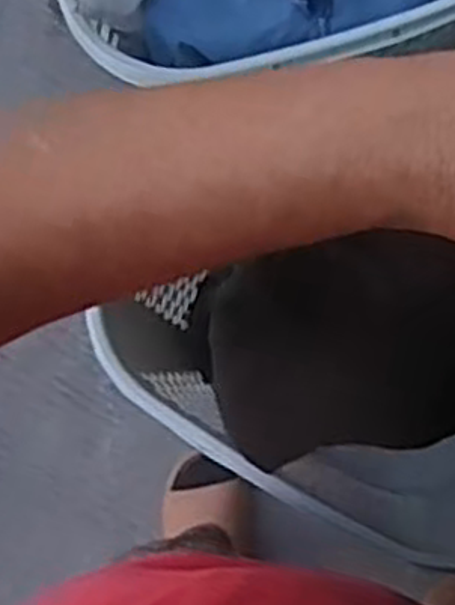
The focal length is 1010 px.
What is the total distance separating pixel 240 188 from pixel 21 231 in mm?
53

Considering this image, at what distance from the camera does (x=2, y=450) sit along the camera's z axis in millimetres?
1299

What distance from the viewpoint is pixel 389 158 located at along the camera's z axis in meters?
0.239

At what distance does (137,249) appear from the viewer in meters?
0.252

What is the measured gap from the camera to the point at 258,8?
909mm

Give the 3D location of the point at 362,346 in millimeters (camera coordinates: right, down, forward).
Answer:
(84, 27, 627)

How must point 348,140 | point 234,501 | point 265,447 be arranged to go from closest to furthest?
point 348,140
point 265,447
point 234,501

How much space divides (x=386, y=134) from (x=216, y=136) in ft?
0.137

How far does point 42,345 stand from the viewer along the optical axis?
1315mm

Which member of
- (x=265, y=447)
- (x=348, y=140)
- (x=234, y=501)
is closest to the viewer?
(x=348, y=140)

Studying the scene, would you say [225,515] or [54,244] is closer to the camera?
[54,244]

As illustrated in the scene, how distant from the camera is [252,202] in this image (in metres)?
0.245

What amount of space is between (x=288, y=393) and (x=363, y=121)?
0.373 m

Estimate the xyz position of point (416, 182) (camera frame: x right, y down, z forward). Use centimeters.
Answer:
(4.6, -2.9, 23.9)

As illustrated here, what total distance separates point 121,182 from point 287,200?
1.61 inches

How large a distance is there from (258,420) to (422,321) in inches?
5.00

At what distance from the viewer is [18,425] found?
1.297 meters

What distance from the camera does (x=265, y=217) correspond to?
247mm

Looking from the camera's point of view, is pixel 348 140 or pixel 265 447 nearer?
pixel 348 140

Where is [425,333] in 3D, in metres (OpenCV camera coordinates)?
(0.127, 0.020, 0.642)

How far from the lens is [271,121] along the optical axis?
0.794 feet

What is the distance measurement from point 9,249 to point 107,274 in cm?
2.6
